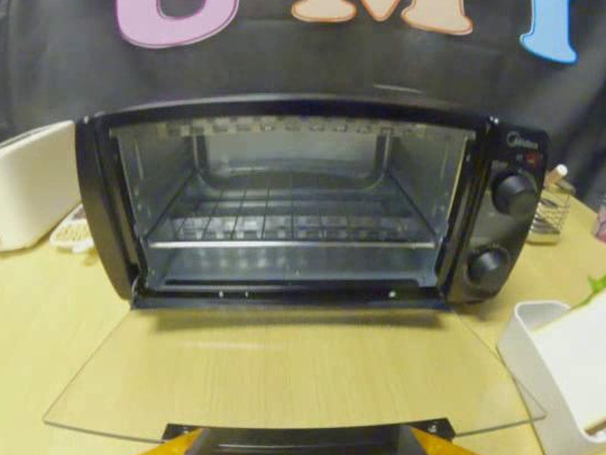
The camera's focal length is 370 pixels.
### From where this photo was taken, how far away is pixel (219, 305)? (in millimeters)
It's 284 millimeters away.

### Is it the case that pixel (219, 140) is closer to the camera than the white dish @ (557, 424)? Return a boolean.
false

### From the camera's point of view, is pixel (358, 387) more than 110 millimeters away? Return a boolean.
true

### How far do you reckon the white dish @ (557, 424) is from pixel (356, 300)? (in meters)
Roughly 0.196 meters.

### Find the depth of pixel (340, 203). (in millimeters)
Around 421 millimeters.

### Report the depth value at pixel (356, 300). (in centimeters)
The depth is 29.8 centimeters.

